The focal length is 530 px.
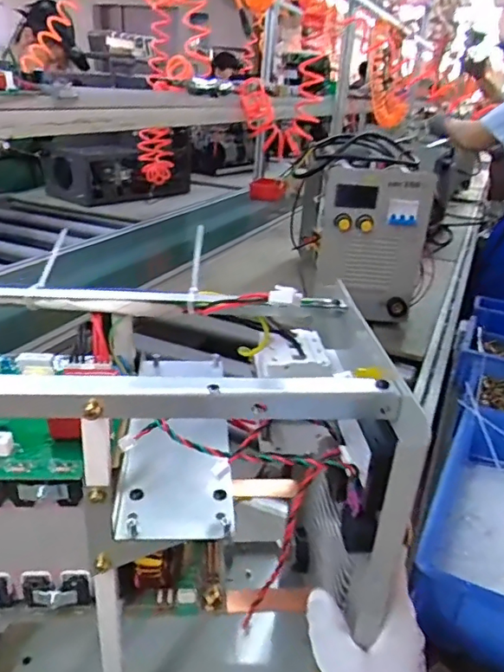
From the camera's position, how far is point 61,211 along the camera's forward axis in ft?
6.582

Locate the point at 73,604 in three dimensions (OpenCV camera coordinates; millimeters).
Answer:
(-109, 165, 326)

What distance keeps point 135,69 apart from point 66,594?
211.9 centimetres

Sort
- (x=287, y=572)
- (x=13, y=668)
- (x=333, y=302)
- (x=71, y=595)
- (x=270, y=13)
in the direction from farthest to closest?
(x=270, y=13) > (x=287, y=572) > (x=13, y=668) > (x=333, y=302) > (x=71, y=595)

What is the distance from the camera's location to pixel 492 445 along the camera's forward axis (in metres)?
0.644

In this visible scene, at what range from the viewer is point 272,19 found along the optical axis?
2.368 meters

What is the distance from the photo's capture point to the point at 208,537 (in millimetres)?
272

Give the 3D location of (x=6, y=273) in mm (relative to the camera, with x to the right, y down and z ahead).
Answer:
(-659, -169, 1431)

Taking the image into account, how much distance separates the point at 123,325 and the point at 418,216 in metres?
0.805

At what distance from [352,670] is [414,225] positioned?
873 millimetres

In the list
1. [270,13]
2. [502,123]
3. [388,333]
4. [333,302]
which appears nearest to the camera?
[333,302]

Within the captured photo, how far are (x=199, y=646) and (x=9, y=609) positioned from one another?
16.4 centimetres

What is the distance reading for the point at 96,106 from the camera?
974 millimetres

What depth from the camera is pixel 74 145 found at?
198.3 centimetres

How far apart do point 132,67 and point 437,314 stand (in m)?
1.572

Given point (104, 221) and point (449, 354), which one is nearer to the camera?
point (449, 354)

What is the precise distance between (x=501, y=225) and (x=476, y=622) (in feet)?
4.673

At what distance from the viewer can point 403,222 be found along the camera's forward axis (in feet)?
3.382

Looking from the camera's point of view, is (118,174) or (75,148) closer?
(75,148)

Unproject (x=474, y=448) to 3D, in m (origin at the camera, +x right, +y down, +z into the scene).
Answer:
(0.272, 0.137, 0.650)

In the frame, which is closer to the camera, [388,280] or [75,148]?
[388,280]

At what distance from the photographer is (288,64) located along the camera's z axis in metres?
2.533

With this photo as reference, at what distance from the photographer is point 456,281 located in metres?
1.479
